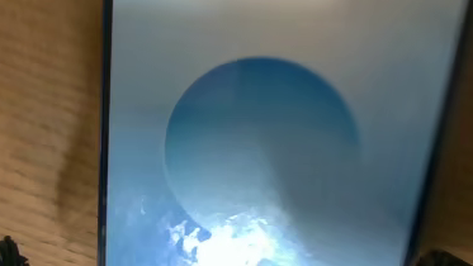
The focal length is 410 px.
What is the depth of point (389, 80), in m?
0.091
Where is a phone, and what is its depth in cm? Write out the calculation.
Location: (288, 20)
Opposite edges: (101, 132), (436, 141)
Apparent span = √((436 - 101)² + (141 - 132)²) = 335 px
Real span ≈ 7.9 cm
Distance = focal length · real span / apparent span = 410 · 7.9 / 335 = 9.7 cm
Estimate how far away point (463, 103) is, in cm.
9.1
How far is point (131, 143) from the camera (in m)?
0.100
